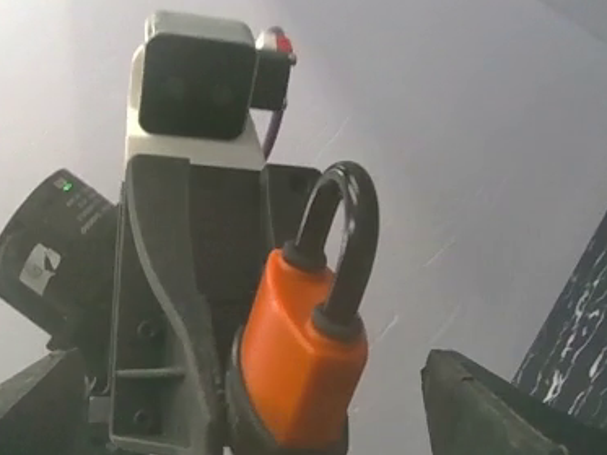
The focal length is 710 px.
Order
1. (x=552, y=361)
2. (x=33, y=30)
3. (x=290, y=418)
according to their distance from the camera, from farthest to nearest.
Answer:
(x=33, y=30) > (x=552, y=361) > (x=290, y=418)

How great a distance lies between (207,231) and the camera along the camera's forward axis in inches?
9.96

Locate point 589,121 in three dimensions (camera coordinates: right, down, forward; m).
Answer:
(0.362, -0.134, 0.928)

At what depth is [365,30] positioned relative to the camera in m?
0.903

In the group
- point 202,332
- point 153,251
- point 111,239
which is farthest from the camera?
point 111,239

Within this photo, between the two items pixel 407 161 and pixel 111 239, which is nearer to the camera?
pixel 111 239

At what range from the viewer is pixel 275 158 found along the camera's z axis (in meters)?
0.864

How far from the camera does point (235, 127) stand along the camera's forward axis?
0.279m

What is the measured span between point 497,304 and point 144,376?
2.367 ft

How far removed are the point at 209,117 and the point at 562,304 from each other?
634 mm

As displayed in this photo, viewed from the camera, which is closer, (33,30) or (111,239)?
(111,239)

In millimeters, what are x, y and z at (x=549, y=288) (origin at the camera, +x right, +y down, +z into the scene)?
(288, 73, 845)

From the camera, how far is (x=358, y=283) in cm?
14.0

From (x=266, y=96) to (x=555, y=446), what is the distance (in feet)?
0.682

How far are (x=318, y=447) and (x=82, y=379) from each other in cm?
5.2

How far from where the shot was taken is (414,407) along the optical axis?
0.843 metres

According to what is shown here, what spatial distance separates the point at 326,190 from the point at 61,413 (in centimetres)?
7.1

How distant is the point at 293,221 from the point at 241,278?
2.7 centimetres

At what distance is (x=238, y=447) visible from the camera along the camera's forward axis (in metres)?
0.157

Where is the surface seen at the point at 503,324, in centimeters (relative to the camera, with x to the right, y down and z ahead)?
(24.3, 12.0, 87.1)

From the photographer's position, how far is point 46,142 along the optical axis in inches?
32.39

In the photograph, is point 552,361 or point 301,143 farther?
point 301,143

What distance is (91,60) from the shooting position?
84.5 centimetres
